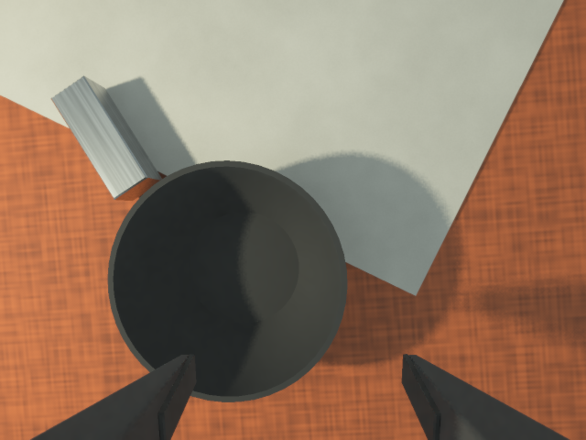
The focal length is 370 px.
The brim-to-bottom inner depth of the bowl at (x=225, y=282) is 45 millimetres.
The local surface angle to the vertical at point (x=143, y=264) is 24°.
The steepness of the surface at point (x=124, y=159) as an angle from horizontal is 0°.
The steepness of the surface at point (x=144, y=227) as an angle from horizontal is 74°.
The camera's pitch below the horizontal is 87°.
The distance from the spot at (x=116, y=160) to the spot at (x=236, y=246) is 81 millimetres.
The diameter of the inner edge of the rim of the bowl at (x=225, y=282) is 109 millimetres.
